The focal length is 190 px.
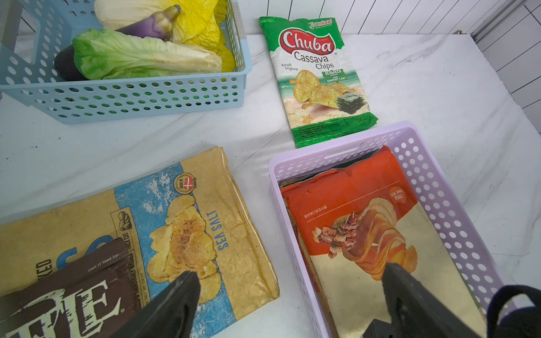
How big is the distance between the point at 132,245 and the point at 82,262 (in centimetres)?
4.3

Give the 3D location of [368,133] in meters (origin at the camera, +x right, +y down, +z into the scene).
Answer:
(0.130, -0.051, 0.280)

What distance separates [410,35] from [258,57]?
44.8 centimetres

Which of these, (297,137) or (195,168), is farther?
(297,137)

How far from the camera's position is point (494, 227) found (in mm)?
373

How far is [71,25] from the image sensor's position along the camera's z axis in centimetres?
31.2

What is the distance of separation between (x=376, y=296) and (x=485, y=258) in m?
0.163

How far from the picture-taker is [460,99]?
479 mm

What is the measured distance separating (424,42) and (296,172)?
55.7 cm

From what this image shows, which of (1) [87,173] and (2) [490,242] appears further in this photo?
(2) [490,242]

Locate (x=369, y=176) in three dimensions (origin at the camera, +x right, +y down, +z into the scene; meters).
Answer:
(0.134, 0.009, 0.286)

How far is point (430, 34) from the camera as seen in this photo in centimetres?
55.2

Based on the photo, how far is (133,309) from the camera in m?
0.197

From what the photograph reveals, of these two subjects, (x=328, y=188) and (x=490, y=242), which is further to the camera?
(x=490, y=242)

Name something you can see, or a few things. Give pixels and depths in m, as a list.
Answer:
- orange-cream bag (350, 199): 0.267 m
- tan sea-salt bag (204, 234): 0.250 m

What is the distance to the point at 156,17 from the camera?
10.55 inches

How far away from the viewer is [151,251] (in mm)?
233

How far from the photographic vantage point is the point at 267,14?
0.394m
